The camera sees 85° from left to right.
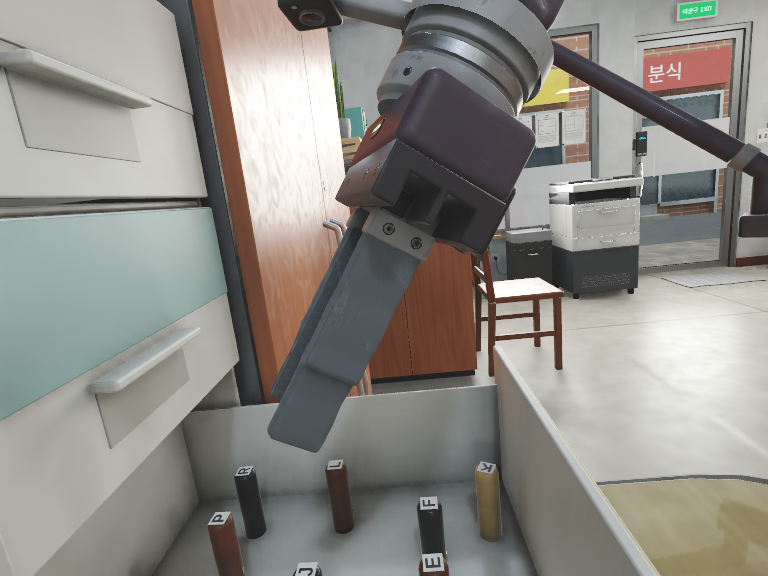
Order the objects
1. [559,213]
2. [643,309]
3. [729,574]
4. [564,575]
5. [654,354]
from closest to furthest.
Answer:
1. [564,575]
2. [729,574]
3. [654,354]
4. [643,309]
5. [559,213]

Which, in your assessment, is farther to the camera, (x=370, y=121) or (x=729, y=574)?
(x=370, y=121)

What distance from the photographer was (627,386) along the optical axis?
2.032 meters

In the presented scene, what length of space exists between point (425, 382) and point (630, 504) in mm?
1976

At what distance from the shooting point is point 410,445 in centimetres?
39.0

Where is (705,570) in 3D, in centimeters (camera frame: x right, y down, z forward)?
(23.3, 20.5, 30.1)

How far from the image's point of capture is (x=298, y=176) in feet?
1.909

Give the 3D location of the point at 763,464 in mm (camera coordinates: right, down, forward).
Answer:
(1298, 604, 1420)

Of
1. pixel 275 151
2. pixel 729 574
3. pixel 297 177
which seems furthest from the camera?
pixel 297 177

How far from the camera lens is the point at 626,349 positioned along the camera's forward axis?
2.453 meters

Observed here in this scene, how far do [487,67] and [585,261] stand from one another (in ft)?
12.142

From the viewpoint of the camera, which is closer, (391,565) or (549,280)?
(391,565)

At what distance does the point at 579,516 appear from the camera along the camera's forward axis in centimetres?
20.3

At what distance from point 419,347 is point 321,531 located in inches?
75.99

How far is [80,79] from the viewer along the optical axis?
20.0cm

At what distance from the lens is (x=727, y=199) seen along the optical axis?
12.919ft

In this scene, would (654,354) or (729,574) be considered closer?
(729,574)

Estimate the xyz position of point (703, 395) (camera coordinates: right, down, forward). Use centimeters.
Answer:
(144.7, 48.7, 188.0)

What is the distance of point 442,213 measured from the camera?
0.171 m

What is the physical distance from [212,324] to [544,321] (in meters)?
3.069

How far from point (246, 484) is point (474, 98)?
1.111ft

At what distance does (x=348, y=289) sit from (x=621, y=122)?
448.0 centimetres

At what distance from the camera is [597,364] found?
230.2 centimetres
